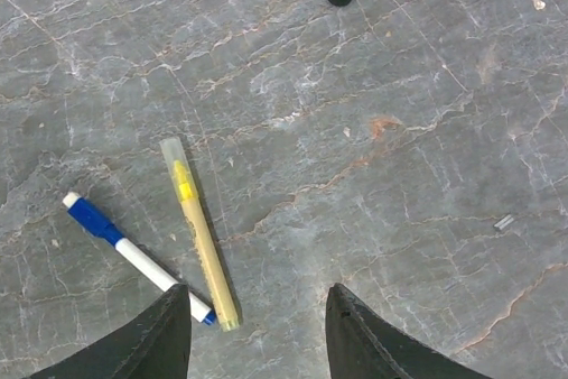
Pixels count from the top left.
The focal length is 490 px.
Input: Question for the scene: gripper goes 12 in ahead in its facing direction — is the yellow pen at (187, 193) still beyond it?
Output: no
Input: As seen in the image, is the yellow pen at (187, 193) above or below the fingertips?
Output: above
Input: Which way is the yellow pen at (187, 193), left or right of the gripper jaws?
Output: left
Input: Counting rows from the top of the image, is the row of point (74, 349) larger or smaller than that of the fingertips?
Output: larger
